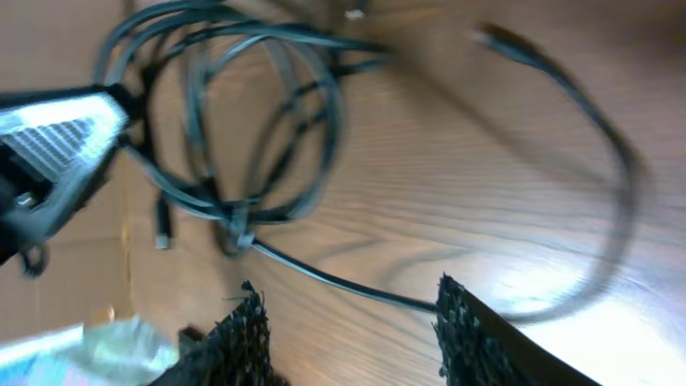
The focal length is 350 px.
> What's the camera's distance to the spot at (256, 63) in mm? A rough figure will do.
The camera is 427 millimetres from the spot at (256, 63).
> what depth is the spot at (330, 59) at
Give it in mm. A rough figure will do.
The camera is 338 millimetres from the spot at (330, 59).
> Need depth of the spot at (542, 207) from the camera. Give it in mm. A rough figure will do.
Somewhere near 217 millimetres.
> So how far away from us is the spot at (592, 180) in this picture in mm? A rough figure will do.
It's about 199 millimetres away.
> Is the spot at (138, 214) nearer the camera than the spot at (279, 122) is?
no
